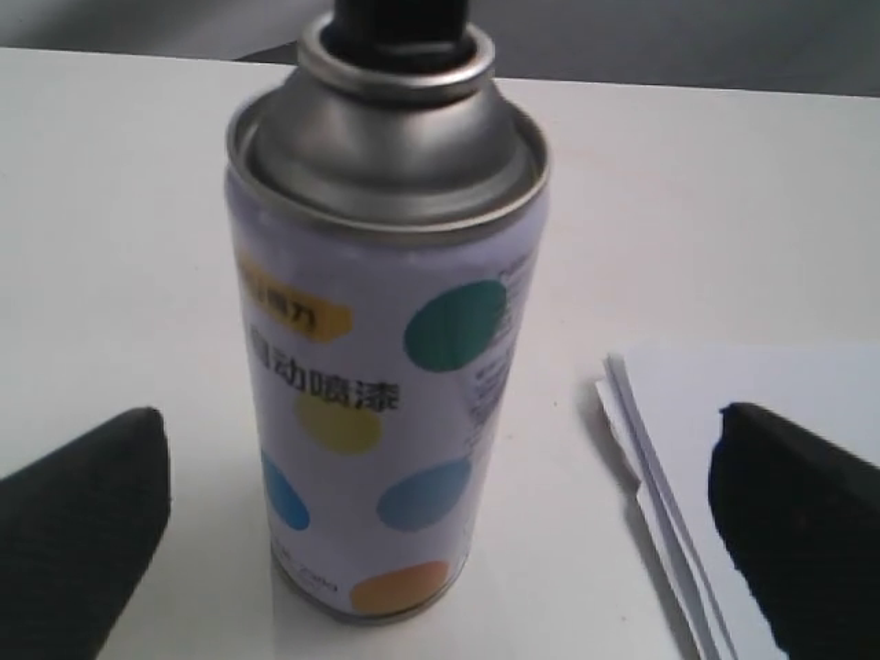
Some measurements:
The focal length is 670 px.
Prompt: If a loop walks image rows from top to bottom, which of the black nozzle seen at (x=380, y=35) or the spray can seen at (x=387, y=182) does it hit last?
Response: the spray can

Prompt: Sorting the spray can seen at (x=387, y=182) and the black nozzle seen at (x=380, y=35) by pixel row counted from the top, smallest first, which ends up first in the list: the black nozzle seen at (x=380, y=35) or the spray can seen at (x=387, y=182)?
Response: the black nozzle

